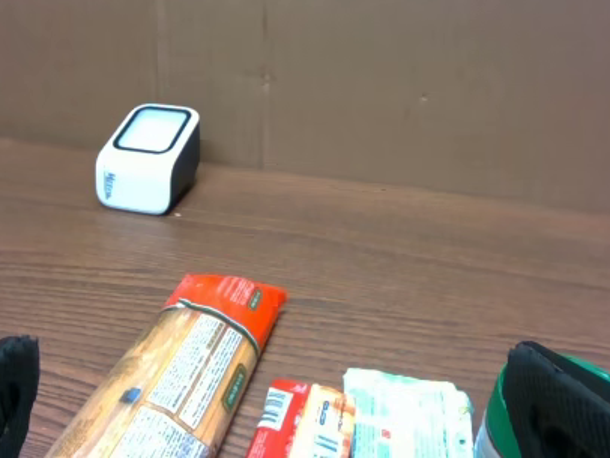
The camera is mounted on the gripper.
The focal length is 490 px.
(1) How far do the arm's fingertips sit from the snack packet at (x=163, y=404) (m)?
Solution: 0.197 metres
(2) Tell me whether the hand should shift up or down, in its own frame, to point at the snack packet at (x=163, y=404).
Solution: down
